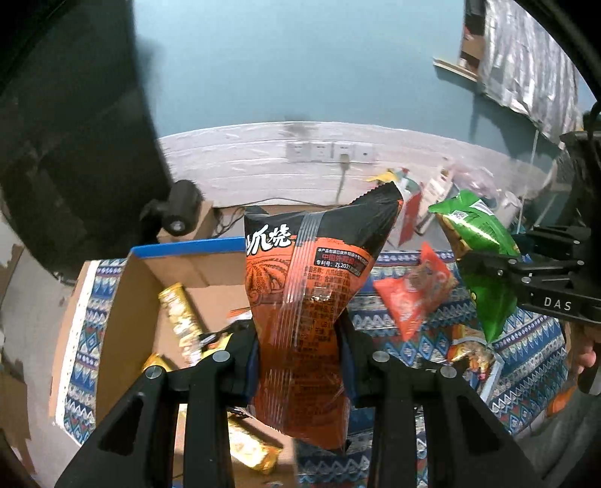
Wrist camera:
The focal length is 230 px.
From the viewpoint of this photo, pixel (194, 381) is 6.1 centimeters away.
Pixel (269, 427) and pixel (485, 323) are 27.1 centimeters apart.
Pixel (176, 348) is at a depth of 29.8 centimeters.
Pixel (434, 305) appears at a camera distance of 32.3 centimeters.
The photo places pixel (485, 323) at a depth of 13.9 centimeters.
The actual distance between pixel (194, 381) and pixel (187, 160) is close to 93.7 centimeters.
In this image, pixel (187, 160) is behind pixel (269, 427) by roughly 56.0 centimeters.
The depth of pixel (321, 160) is 83.4 centimeters.
